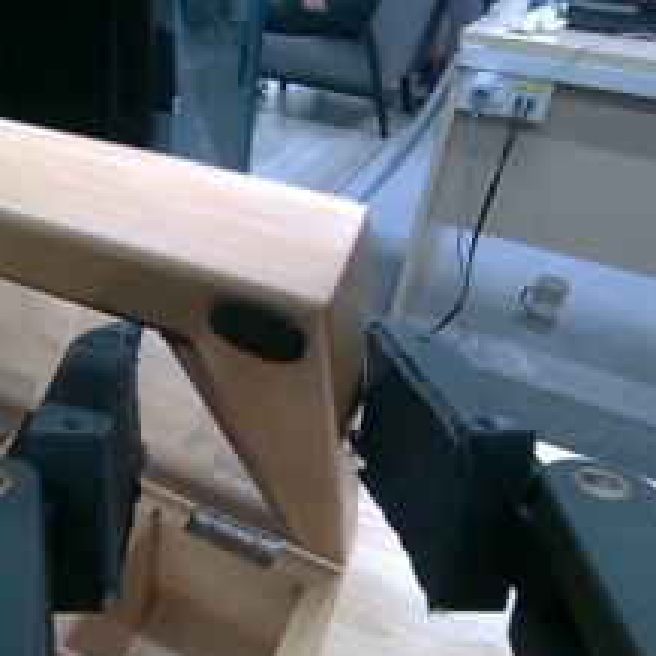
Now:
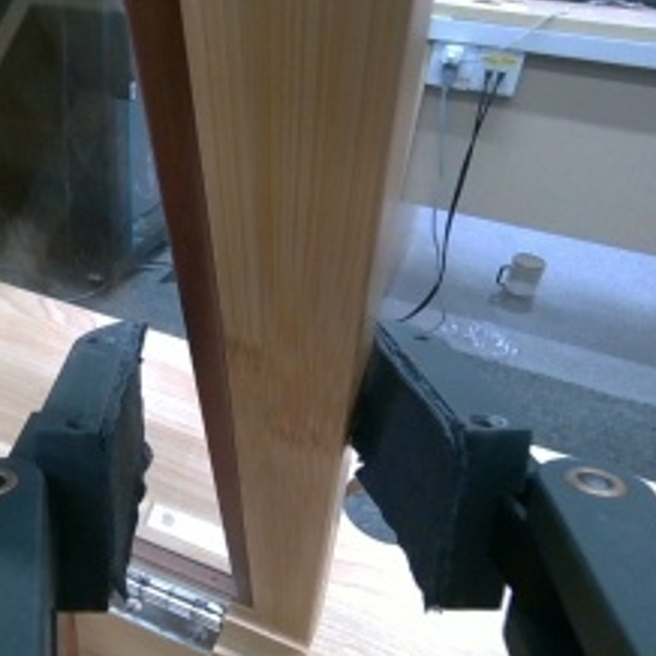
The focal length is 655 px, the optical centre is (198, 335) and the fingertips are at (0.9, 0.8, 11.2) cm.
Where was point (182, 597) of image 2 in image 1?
[244, 528]
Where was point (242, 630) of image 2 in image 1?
[291, 553]
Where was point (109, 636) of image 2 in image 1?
[186, 557]
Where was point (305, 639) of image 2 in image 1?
[341, 562]
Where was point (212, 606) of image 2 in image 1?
[267, 536]
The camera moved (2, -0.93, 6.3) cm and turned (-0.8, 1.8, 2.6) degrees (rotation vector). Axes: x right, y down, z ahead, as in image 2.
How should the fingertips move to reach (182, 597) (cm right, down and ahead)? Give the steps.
Same point in image 1: (244, 528)
Lens distortion: small
With the camera's turn undone = (244, 528) rotated by (0.8, -1.8, -2.6) degrees = (232, 516)
Disparity in y = 516 - 597 = -81 px
Pixels from centre = 516 - 335 = 181 px
Depth = (focal length · move down - pixels from centre · move ahead) / disparity = (655 · (-0.93) - 181 · 6.3) / (-81) = (-609.15 - 1140.3) / (-81) = -1749.45 / (-81) = 21.6 cm
Right of the camera = (x - centre x) · depth / focal length = (182 - 198) · 21.6 / 655 = -0.5 cm
Down from the camera = (y - centre y) · depth / focal length = (597 - 335) · 21.6 / 655 = 8.6 cm
From the fingertips = (right, down, depth) - fingertips = (-0.5, 8.6, 21.6) - (0.9, 0.8, 11.2) = (-1.4, 7.8, 10.4) cm
Would closing now pinch that exact spot? no
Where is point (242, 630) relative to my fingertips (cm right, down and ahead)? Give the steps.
Same point in image 1: (291, 553)
Lens distortion: small
With the camera's turn undone = (291, 553) rotated by (0.8, -1.8, -2.6) degrees = (279, 538)
Disparity in y = 538 - 630 = -92 px
Pixels from centre = 538 - 335 = 203 px
Depth = (focal length · move down - pixels from centre · move ahead) / disparity = (655 · (-0.93) - 203 · 6.3) / (-92) = (-609.15 - 1278.9) / (-92) = -1888.05 / (-92) = 20.5 cm
Right of the camera = (x - centre x) · depth / focal length = (242 - 198) · 20.5 / 655 = 1.4 cm
Down from the camera = (y - centre y) · depth / focal length = (630 - 335) · 20.5 / 655 = 9.2 cm
From the fingertips = (right, down, depth) - fingertips = (1.4, 9.2, 20.5) - (0.9, 0.8, 11.2) = (0.5, 8.4, 9.3) cm
Would closing now pinch that exact spot? no
